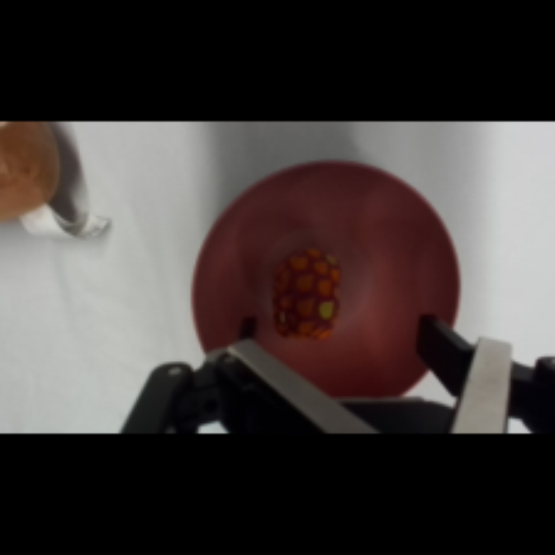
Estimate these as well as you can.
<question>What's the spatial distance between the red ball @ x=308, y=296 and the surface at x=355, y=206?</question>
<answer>74 millimeters</answer>
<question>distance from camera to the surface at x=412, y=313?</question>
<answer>230 millimeters</answer>
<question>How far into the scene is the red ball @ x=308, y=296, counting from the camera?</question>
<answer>194 millimeters</answer>
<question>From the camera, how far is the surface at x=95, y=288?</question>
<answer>238 millimeters</answer>
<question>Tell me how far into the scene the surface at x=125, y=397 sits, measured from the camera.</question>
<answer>256 millimeters</answer>
